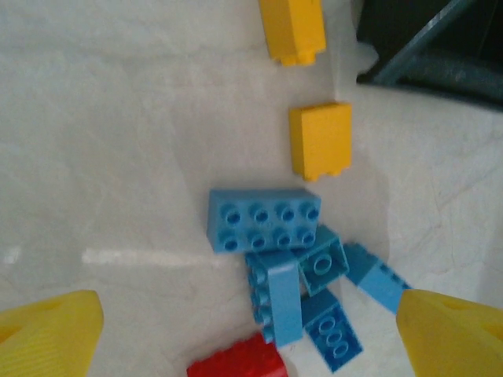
Input: Which direction, right or left, do you sweep the yellow brick at pixel <320, 129> to get it closer to the gripper, as the camera sees it?
Output: Left
Input: Which side of the yellow brick at pixel <320, 129> do I put my fingers on to slide it closer to the gripper, left or right, in the camera view?
Output: Right
